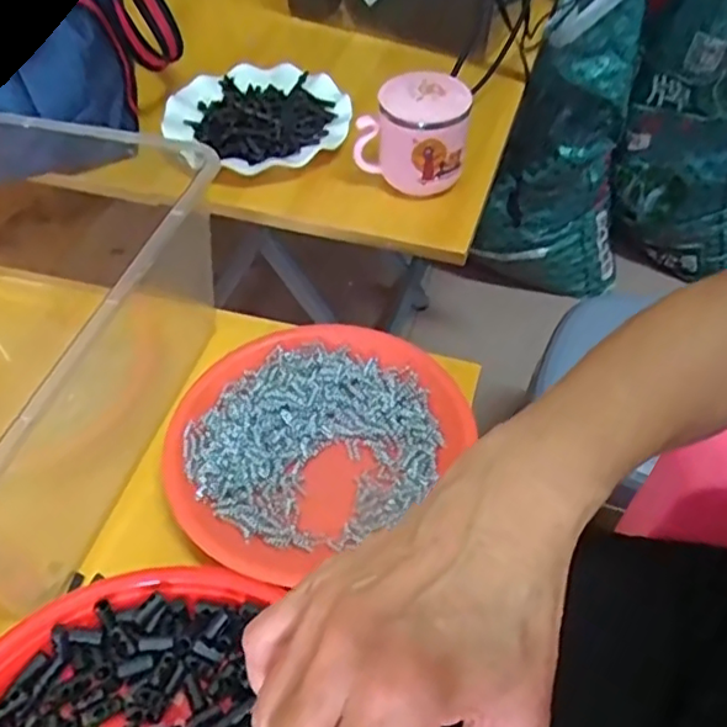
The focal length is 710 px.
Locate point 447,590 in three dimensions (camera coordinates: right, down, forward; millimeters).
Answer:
(27, 72, 223)

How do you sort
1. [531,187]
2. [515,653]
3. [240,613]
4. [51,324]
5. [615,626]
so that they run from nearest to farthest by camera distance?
[515,653]
[240,613]
[615,626]
[51,324]
[531,187]

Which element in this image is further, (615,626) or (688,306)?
(615,626)

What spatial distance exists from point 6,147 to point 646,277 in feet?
3.590

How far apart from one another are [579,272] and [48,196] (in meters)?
0.908

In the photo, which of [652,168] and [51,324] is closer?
[51,324]

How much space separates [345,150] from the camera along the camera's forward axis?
68.6cm

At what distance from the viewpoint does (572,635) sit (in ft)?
1.571

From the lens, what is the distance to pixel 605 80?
940mm

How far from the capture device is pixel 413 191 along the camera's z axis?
0.645 m

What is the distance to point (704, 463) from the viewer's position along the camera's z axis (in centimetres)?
45.5

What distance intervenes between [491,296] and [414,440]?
84.8cm

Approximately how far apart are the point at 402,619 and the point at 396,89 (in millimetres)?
495

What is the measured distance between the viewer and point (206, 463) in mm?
447

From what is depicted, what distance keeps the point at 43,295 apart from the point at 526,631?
492 millimetres

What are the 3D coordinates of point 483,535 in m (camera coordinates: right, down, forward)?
(0.040, 0.057, 0.236)

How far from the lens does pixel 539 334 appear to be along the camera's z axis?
132.1 cm

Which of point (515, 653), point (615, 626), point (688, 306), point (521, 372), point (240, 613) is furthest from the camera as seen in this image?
point (521, 372)

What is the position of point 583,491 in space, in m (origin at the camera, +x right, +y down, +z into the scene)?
(0.079, 0.046, 0.254)

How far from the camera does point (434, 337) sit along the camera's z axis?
1.282 metres

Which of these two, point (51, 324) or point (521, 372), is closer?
point (51, 324)

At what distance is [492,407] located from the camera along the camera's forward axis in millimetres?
1124

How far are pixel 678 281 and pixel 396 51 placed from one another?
757 millimetres
